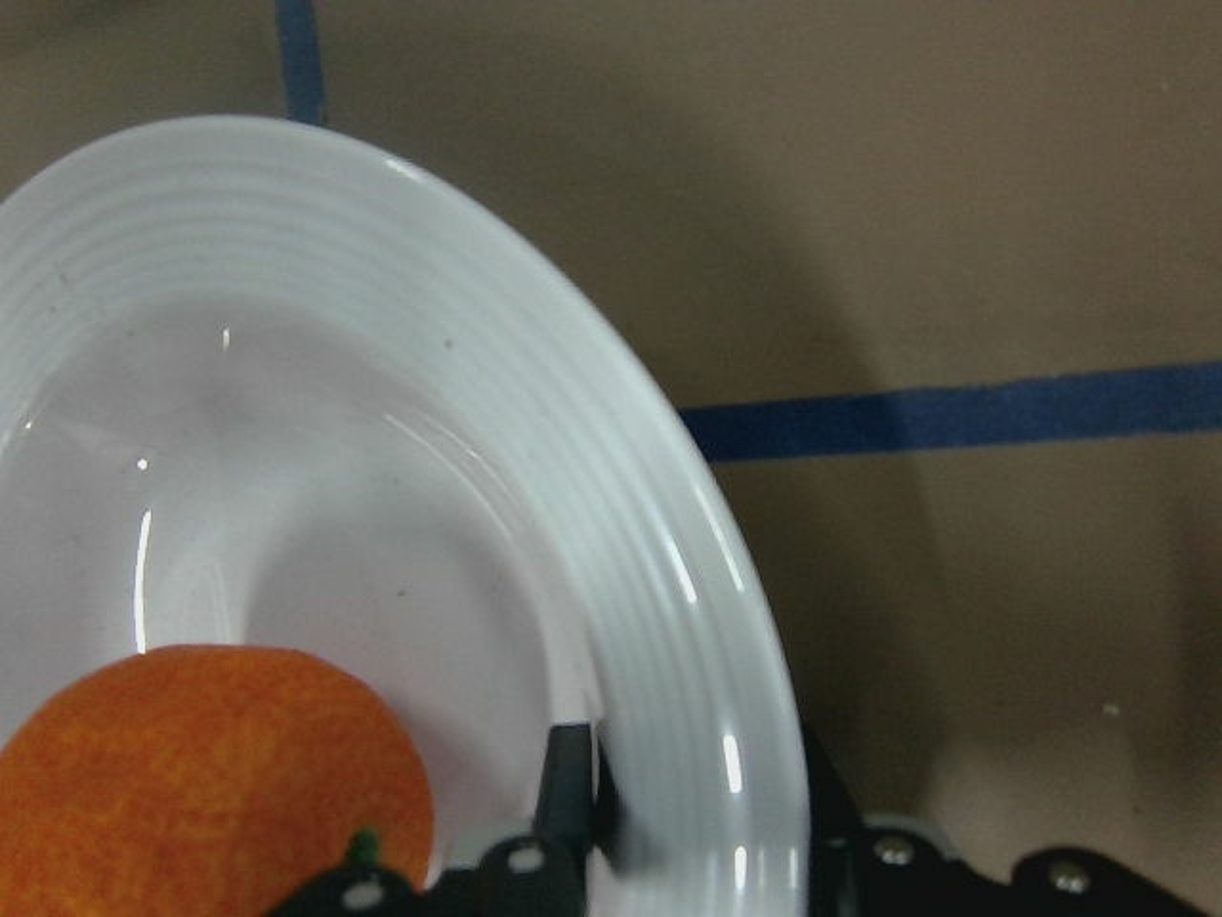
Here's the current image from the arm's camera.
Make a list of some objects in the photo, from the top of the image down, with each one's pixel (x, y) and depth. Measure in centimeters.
1. blue tape: [296, 29], 18.0 cm
2. blue tape: [1179, 398], 12.6 cm
3. orange fruit: [170, 780], 12.6 cm

